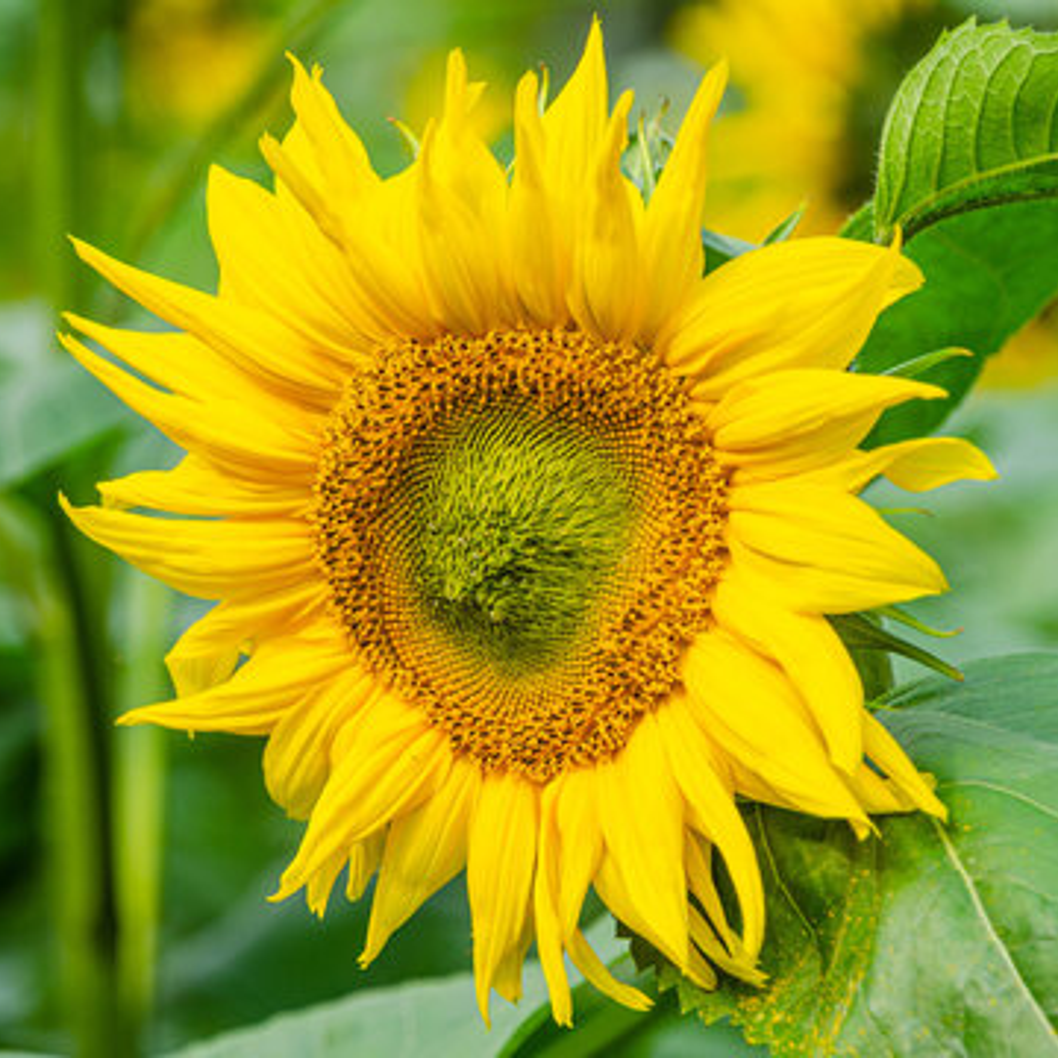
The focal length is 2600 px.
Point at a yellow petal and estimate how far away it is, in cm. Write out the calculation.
Location: (462, 216)
Edges: (454, 51), (474, 333)
Size in the image = sqrt((474 - 454)**2 + (333 - 51)**2) = 283 px
Physical size ~ 5.4 cm
Distance = focal length * physical size / size in the image = 2600 * 5.4 / 283 = 49.6 cm
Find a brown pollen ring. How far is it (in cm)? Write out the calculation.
Location: (521, 536)
Edges: (462, 342), (586, 759)
Size in the image = sqrt((586 - 462)**2 + (759 - 342)**2) = 435 px
Physical size ~ 8.8 cm
Distance = focal length * physical size / size in the image = 2600 * 8.8 / 435 = 52.6 cm
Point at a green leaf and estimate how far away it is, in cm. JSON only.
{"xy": [974, 298], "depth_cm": 56.5}
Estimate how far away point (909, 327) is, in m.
0.56
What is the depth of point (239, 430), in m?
0.52
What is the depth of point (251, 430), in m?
0.52
